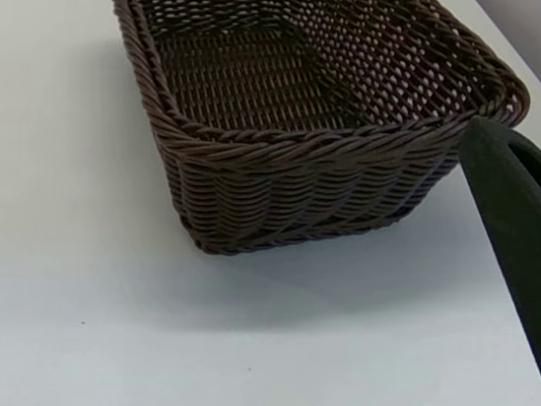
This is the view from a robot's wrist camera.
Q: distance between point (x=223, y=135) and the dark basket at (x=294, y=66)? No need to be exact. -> 0.23 m.
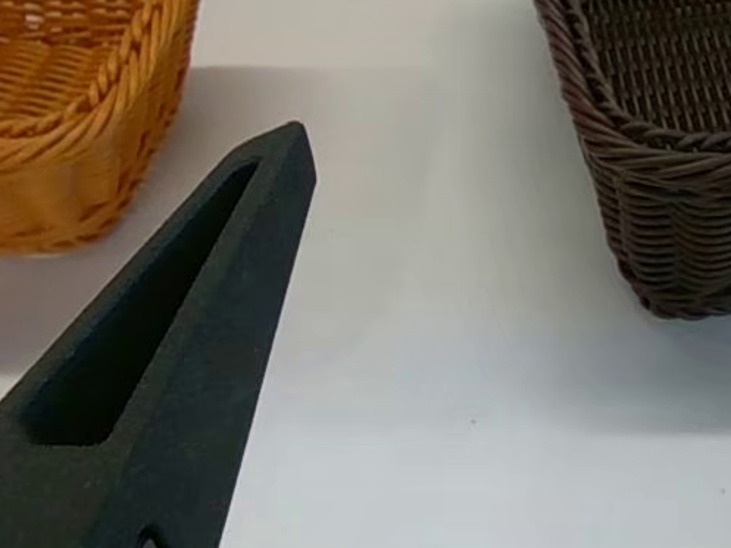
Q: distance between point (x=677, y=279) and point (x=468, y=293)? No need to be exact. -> 0.08 m.
